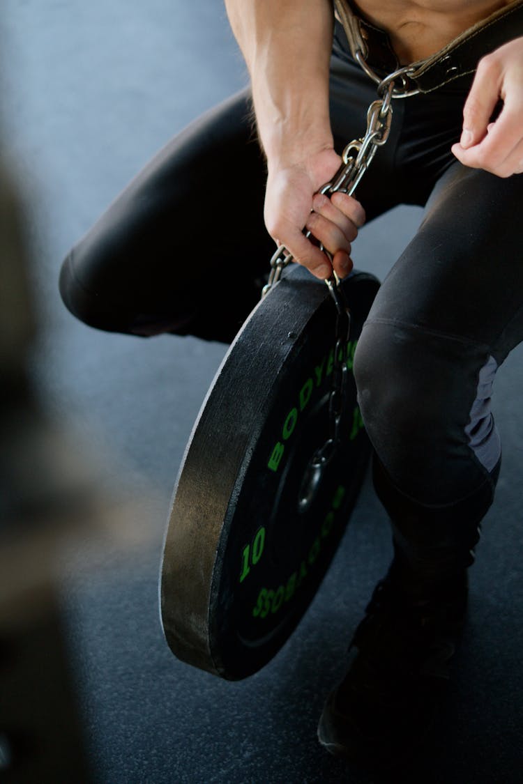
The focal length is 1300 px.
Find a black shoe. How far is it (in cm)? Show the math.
Pixel: (395, 672)
Edge pixels: (355, 761), (464, 570)
Apparent size = √((464 − 355)² + (761 − 570)²) = 220 px
Real size ≈ 25.5 cm
Distance from the camera = focal length × real size / apparent size = 1300 × 25.5 / 220 = 150.7 cm
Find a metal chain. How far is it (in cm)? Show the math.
Pixel: (284, 258)
Edge pixels: (302, 509), (388, 76)
Apparent size = √((388 − 302)² + (509 − 76)²) = 441 px
Real size ≈ 46.1 cm
Distance from the camera = focal length × real size / apparent size = 1300 × 46.1 / 441 = 135.9 cm
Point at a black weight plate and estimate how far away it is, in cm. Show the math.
Pixel: (261, 481)
Edge pixels: (214, 672), (317, 281)
Apparent size = √((317 − 214)² + (672 − 281)²) = 404 px
Real size ≈ 41.7 cm
Distance from the camera = focal length × real size / apparent size = 1300 × 41.7 / 404 = 134.2 cm
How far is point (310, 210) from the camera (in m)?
1.363
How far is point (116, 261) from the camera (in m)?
1.601
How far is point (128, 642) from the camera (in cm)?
162.7
